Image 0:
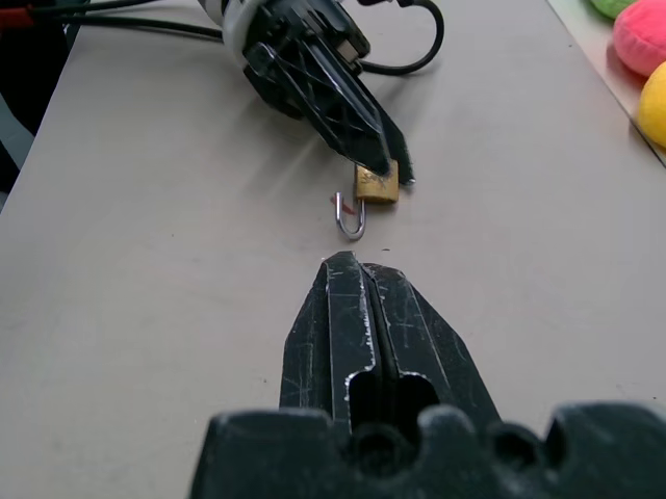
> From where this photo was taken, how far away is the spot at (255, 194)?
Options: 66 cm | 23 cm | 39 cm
23 cm
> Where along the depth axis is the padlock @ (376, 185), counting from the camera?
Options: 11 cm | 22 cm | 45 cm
22 cm
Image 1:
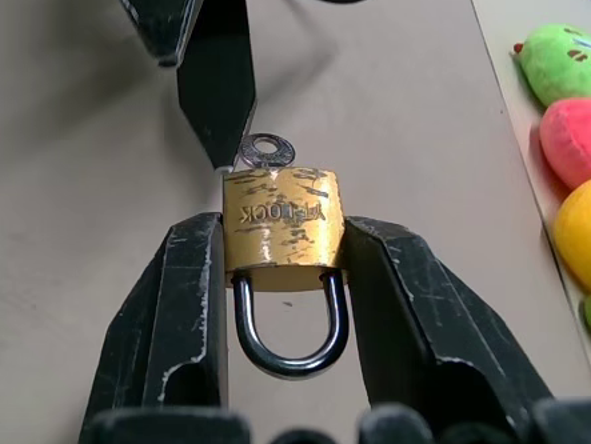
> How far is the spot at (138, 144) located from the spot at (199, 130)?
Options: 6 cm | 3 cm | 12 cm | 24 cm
3 cm
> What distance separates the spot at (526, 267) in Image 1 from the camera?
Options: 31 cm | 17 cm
31 cm
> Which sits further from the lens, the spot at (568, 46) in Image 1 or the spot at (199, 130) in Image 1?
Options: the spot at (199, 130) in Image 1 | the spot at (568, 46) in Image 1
the spot at (568, 46) in Image 1
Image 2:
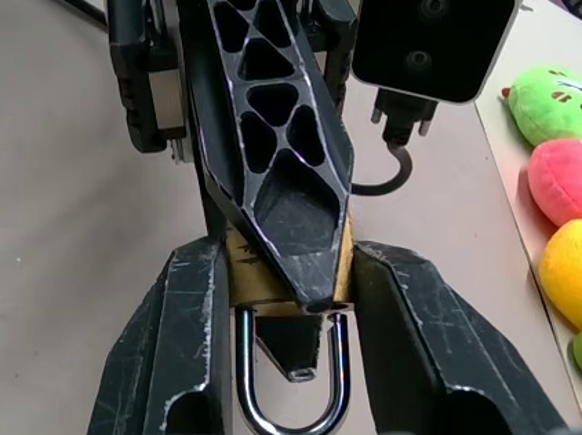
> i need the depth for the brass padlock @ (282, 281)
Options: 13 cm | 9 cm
9 cm
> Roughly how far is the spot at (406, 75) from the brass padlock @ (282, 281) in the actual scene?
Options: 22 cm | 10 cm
10 cm
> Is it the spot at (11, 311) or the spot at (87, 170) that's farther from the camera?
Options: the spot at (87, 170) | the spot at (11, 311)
the spot at (87, 170)
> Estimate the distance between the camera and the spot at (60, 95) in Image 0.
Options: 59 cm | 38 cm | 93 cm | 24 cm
24 cm
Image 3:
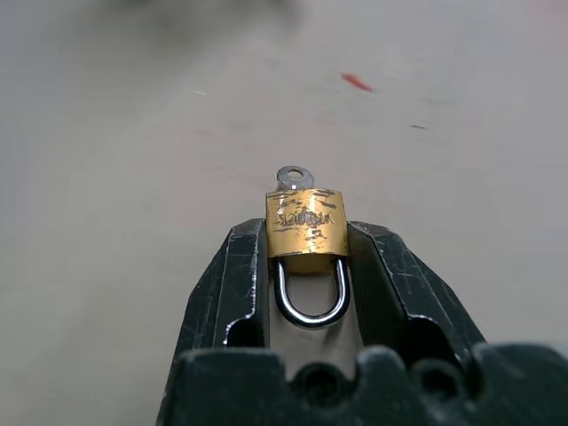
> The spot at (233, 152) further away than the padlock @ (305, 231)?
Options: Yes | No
Yes
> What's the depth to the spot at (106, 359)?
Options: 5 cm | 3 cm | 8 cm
8 cm
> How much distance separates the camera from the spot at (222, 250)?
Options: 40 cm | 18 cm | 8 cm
8 cm
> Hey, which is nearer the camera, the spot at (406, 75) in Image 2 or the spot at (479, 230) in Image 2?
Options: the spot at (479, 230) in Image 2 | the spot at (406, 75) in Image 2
the spot at (406, 75) in Image 2
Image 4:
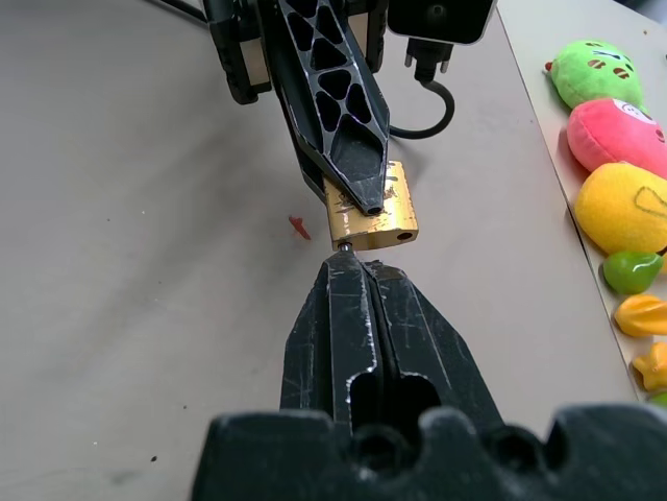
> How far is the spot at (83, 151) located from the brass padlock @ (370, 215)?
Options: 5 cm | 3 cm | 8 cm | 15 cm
15 cm
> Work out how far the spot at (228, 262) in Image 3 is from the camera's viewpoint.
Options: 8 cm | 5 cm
8 cm
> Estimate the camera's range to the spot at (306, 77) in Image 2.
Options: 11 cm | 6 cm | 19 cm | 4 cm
11 cm
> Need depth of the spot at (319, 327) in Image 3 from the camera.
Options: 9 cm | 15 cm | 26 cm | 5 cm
9 cm
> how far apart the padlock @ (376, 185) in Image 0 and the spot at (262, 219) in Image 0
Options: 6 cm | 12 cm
6 cm
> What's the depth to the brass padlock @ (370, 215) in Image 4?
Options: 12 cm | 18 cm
12 cm
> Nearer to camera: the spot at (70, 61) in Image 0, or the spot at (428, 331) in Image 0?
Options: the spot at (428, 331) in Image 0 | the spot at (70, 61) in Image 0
the spot at (428, 331) in Image 0
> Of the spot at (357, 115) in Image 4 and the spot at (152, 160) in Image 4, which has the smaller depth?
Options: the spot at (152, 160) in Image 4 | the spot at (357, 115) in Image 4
the spot at (357, 115) in Image 4
